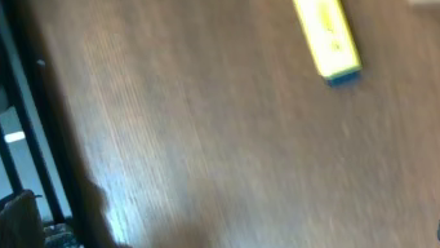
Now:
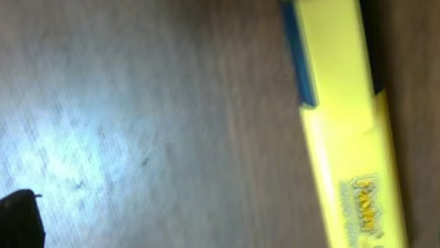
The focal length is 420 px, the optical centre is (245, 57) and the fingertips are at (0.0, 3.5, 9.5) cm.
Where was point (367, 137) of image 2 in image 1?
out of view
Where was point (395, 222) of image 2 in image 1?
[342, 25]
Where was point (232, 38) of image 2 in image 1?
out of view
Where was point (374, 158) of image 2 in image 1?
out of view
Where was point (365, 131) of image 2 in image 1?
out of view
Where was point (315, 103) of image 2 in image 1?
out of view
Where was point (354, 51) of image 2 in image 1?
out of view
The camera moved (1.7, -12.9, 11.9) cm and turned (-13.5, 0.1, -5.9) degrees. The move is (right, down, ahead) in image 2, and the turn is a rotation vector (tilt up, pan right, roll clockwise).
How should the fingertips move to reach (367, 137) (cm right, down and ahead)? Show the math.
In image 1: out of view, so can't triangulate
Depth ~ 12.3 cm
Right of the camera = (x - centre x) * depth / focal length = (367 - 245) * 12.3 / 420 = 3.6 cm
Down from the camera = (y - centre y) * depth / focal length = (137 - 57) * 12.3 / 420 = 2.3 cm
Offset = (right, down, depth) - fingertips = (3.6, 2.3, 12.3) - (0.0, 3.5, 9.5) = (3.6, -1.2, 2.8) cm
Between the fingers? no
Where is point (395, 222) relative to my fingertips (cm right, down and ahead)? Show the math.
In image 1: (342, 25)
Lens distortion: small
Without the rotation = (342, 25) rotated by (13.5, -0.1, 5.9) degrees = (354, -67)
Shift in y = -67 - 222 = -289 px
Pixels from centre = -67 - 57 = -124 px
Depth = (focal length * move down - pixels from centre * move ahead) / shift = (420 * (-12.9) - (-124) * 11.9) / (-289) = (-5418 - (-1475.6)) / (-289) = -3942.4 / (-289) = 13.6 cm
Right of the camera = (x - centre x) * depth / focal length = (395 - 245) * 13.6 / 420 = 4.9 cm
Down from the camera = (y - centre y) * depth / focal length = (222 - 57) * 13.6 / 420 = 5.3 cm
Offset = (right, down, depth) - fingertips = (4.9, 5.3, 13.6) - (0.0, 3.5, 9.5) = (4.9, 1.8, 4.1) cm
Between the fingers? no
